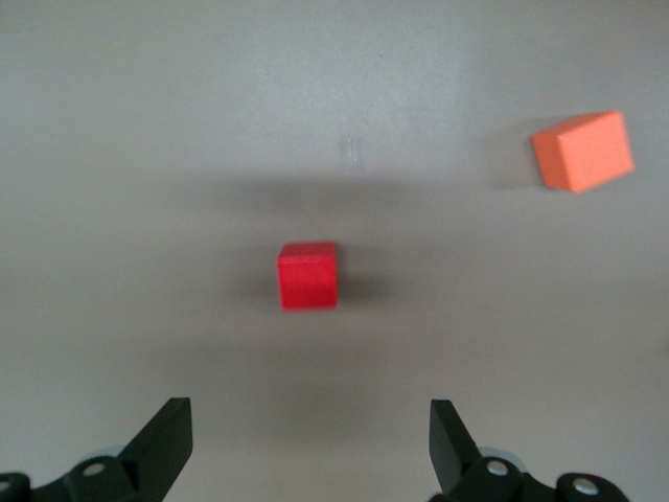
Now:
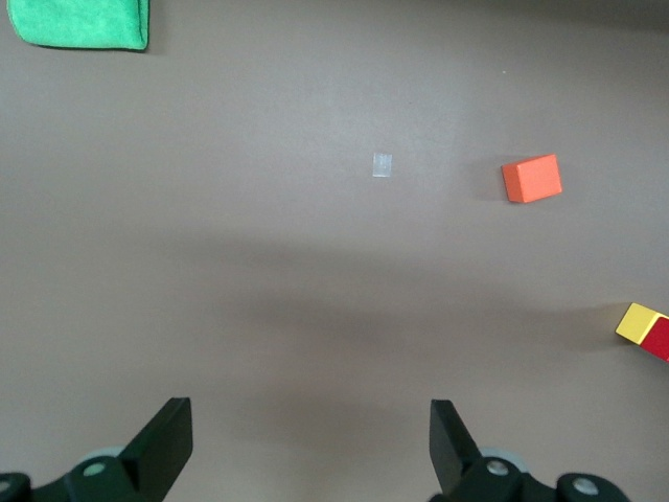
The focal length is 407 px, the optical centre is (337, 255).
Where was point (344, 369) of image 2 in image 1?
[336, 431]
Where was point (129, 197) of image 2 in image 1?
[0, 247]
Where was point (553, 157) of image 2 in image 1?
[615, 117]
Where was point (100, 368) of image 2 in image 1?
[24, 463]
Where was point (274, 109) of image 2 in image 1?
[176, 94]
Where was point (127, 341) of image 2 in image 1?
[49, 428]
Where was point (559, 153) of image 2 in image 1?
[623, 105]
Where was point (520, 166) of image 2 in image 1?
[562, 137]
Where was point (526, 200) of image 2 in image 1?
[575, 188]
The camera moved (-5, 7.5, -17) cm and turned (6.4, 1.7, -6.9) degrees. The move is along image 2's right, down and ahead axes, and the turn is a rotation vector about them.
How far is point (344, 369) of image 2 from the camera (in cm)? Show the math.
Same point in image 1: (336, 431)
Lens distortion: small
Without the rotation = (336, 431) rotated by (-6.4, -1.7, 6.9) degrees = (298, 486)
Disparity in y = 486 − 369 = 117 px
Pixels from centre = 486 − 255 = 231 px
Depth = (focal length × move down − pixels from centre × move ahead) ÷ disparity = (407 × 7.5 − 231 × (-17)) ÷ 117 = (3052.5 − (-3927)) ÷ 117 = 6979.5 ÷ 117 = 59.7 cm
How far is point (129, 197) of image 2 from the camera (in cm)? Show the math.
Same point in image 1: (0, 247)
Lens distortion: small
Without the rotation = (0, 247) rotated by (-6.4, -1.7, 6.9) degrees = (-20, 251)
Disparity in x = -20 − 129 = -149 px
Pixels from centre = -20 − 337 = -357 px
Depth = (focal length × move right − pixels from centre × move ahead) ÷ disparity = (407 × (-5) − (-357) × (-17)) ÷ (-149) = (-2035 − 6069) ÷ (-149) = -8104 ÷ (-149) = 54.4 cm
